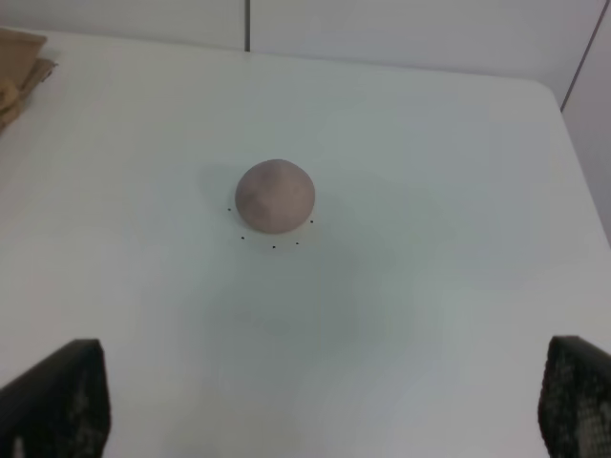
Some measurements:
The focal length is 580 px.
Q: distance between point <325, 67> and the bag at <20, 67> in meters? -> Approx. 0.336 m
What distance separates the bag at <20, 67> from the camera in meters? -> Approx. 0.616 m
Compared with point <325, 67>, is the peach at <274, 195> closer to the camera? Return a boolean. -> True
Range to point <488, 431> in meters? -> Approx. 0.402 m
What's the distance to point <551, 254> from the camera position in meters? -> Approx. 0.518 m
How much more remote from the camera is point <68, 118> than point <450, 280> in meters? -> Approx. 0.117 m
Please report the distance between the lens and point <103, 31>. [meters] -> Approx. 0.727 m
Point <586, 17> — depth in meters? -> Approx. 0.672 m
